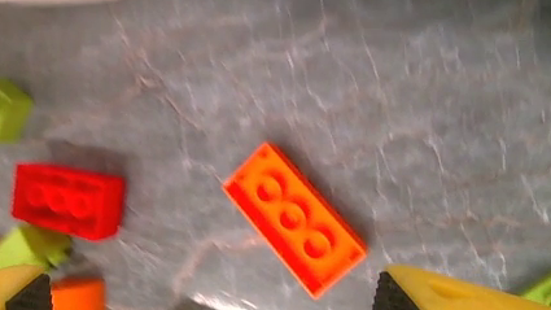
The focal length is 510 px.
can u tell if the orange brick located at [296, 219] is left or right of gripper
right
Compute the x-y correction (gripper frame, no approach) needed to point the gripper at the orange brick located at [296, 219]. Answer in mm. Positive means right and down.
[38, 77]
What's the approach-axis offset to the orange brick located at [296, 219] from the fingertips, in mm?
113
